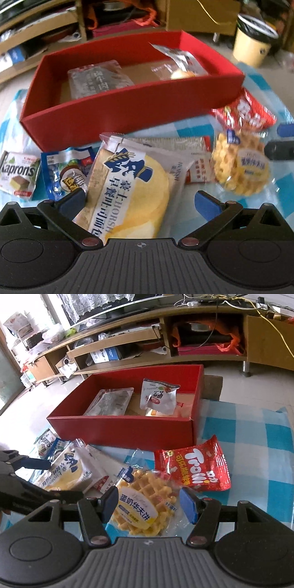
- From where the camera sits, does the spot at <214, 201> lie nearer than the bread pack @ <128, 187>? True or false?
- True
- From where the camera sits, does the spot at <198, 202> lie nearer than the spot at <212, 132>? True or false?
- True
- From where the camera sits, does the spot at <214, 168> lie nearer than the spot at <124, 186>? True or false?
- False
